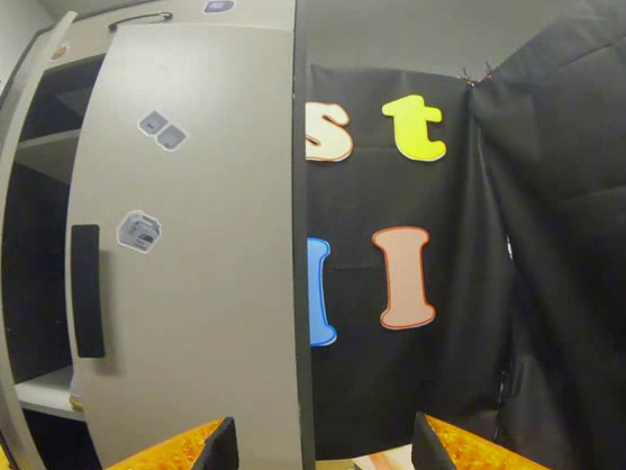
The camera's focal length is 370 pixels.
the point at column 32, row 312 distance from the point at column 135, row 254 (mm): 401
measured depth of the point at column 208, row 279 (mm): 366
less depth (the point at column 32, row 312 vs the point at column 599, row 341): point at column 32, row 312
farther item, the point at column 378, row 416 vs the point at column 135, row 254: point at column 378, row 416
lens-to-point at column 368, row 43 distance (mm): 1242
